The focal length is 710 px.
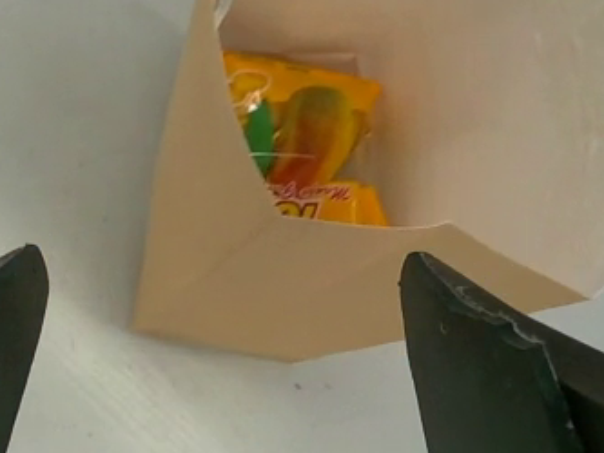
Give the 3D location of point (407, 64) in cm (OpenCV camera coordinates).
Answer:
(6.3, -9.8, 43.1)

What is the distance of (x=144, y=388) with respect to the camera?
17.27 inches

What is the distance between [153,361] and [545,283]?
27.8cm

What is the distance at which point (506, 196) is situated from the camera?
338 mm

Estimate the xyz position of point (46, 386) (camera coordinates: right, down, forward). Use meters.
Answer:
(-0.153, 0.096, 0.418)

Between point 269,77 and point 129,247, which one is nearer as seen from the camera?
point 269,77

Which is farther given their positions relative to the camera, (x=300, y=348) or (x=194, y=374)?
(x=194, y=374)

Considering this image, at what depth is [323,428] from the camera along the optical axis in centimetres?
47.5

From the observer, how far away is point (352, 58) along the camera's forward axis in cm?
47.4

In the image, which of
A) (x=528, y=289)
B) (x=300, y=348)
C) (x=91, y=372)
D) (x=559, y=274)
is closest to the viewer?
(x=528, y=289)

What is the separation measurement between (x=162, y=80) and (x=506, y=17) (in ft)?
0.80

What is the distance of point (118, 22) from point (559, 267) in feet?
1.15

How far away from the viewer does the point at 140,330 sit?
1.439 ft

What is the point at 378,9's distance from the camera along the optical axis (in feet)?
1.34

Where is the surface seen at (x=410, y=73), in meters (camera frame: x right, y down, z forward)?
(0.065, -0.093, 0.429)

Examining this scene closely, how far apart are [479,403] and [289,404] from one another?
379 mm

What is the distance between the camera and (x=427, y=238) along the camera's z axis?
223 mm

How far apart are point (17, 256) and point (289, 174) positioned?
0.932ft

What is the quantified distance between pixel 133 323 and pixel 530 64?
0.893ft

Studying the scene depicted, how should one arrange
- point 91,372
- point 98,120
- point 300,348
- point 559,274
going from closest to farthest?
point 559,274 < point 300,348 < point 91,372 < point 98,120

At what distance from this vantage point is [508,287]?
244 millimetres

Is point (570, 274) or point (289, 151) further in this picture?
point (289, 151)

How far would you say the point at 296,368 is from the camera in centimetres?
47.7
